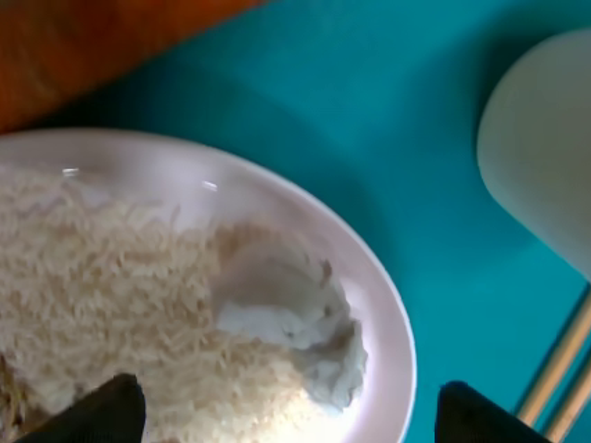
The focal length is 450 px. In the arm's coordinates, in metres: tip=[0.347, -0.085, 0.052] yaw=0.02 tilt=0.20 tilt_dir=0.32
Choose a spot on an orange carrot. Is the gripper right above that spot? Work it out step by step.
Orange carrot: at (0, 51)
Spot straight below the gripper: (272, 337)
Offset right in the image ≈ -0.052 m
Offset up in the image ≈ 0.068 m
Image right, in the arm's axes = (cos(yaw), sin(yaw)) = (cos(0.02), sin(0.02)) = (1.000, 0.020)
Image up, in the arm's axes = (-sin(yaw), cos(yaw)) = (-0.020, 1.000)
Move = offset right * image right + offset up * image up = -0.052 * (1.000, 0.020) + 0.068 * (-0.020, 1.000) = (-0.053, 0.067) m
Target = tip + move = (0.347, -0.085) + (-0.053, 0.067) = (0.294, -0.018) m
Length of the move = sqrt((-0.053)^2 + 0.067^2) = 0.085 m
Lined up (within 0.02 m)? 0.085 >= 0.02, so no
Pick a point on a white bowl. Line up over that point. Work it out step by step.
White bowl: at (175, 170)
Spot straight below the gripper: (272, 337)
Offset right in the image ≈ -0.022 m
Offset up in the image ≈ 0.039 m
Image right, in the arm's axes = (cos(yaw), sin(yaw)) = (cos(0.02), sin(0.02)) = (1.000, 0.020)
Image up, in the arm's axes = (-sin(yaw), cos(yaw)) = (-0.020, 1.000)
Move = offset right * image right + offset up * image up = -0.022 * (1.000, 0.020) + 0.039 * (-0.020, 1.000) = (-0.023, 0.039) m
Target = tip + move = (0.347, -0.085) + (-0.023, 0.039) = (0.324, -0.046) m
Length of the move = sqrt((-0.023)^2 + 0.039^2) = 0.045 m
Lined up already (within 0.02 m)? 0.045 >= 0.02, so no
